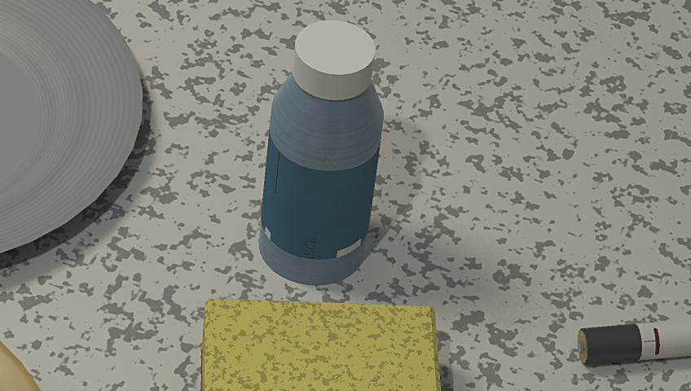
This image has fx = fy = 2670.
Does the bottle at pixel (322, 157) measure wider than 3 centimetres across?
Yes.
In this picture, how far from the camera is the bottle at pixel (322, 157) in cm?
100.4 centimetres.
